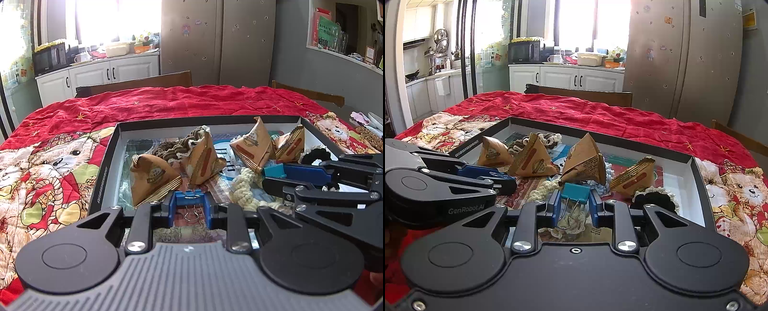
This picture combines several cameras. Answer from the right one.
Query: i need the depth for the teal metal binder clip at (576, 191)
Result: 161 mm
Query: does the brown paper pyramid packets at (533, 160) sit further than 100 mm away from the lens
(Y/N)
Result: Y
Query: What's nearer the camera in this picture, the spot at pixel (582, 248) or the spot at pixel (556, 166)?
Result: the spot at pixel (582, 248)
